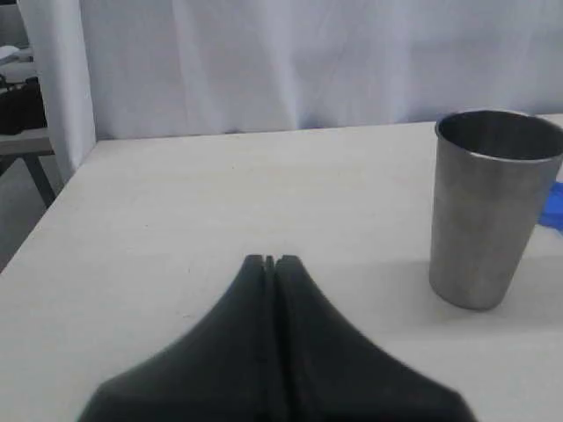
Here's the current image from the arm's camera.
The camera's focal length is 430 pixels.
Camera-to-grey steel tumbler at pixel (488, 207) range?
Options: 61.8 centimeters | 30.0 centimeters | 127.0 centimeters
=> 30.0 centimeters
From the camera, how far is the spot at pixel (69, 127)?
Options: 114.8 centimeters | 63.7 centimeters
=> 63.7 centimeters
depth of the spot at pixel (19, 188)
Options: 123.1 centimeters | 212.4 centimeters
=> 212.4 centimeters
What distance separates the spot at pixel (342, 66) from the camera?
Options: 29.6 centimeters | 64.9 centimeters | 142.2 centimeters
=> 64.9 centimeters
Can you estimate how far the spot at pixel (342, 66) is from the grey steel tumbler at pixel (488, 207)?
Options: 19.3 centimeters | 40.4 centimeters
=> 40.4 centimeters
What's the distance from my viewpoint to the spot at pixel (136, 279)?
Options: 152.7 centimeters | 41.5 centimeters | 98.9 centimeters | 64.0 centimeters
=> 41.5 centimeters
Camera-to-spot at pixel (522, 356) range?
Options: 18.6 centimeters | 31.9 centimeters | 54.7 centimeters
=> 31.9 centimeters
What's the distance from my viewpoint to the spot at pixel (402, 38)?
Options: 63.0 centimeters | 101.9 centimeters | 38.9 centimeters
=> 63.0 centimeters
